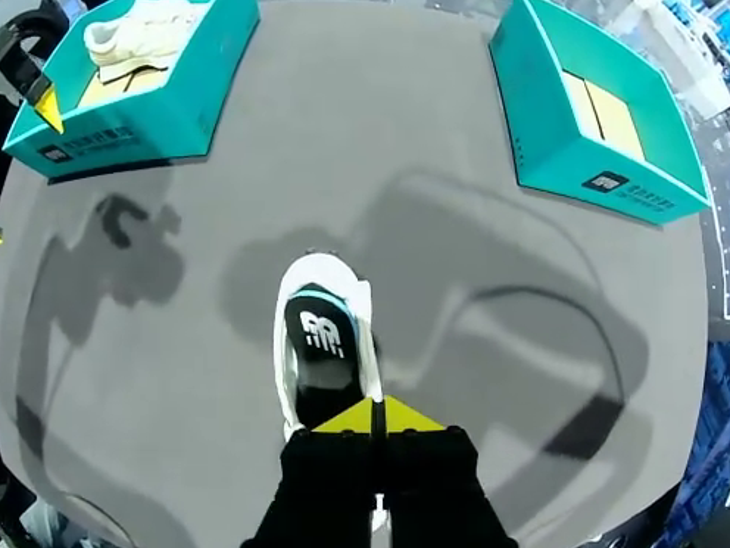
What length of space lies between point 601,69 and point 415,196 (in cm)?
50.0

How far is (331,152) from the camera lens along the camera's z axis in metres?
0.357

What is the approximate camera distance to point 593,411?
335mm

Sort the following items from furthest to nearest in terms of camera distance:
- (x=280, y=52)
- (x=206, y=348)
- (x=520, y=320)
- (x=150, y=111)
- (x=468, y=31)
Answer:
(x=468, y=31), (x=280, y=52), (x=520, y=320), (x=206, y=348), (x=150, y=111)

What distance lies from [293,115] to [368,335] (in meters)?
0.295

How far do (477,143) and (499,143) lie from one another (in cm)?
3.6

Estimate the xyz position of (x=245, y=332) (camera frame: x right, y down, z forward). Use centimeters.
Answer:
(-13.1, 6.2, 31.9)

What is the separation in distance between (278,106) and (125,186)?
0.792 ft

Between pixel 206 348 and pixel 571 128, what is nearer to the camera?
pixel 571 128

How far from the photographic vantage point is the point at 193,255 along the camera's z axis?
326 millimetres

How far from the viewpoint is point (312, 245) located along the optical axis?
1.112 ft

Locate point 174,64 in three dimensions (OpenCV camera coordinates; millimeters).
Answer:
(-189, -207, 212)

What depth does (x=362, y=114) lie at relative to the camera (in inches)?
14.51

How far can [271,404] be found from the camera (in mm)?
309

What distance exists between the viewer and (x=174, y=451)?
285 millimetres

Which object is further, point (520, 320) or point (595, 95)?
point (595, 95)

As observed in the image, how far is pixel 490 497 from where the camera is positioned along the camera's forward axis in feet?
1.004

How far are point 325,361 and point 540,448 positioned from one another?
315 millimetres

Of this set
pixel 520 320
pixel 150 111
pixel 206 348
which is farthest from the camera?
pixel 520 320

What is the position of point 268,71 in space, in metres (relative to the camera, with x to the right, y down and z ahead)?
(-0.143, -0.295, 0.370)

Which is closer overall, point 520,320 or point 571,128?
point 571,128

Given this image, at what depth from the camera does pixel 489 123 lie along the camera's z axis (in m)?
0.384

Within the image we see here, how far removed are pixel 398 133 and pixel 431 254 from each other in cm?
16.2
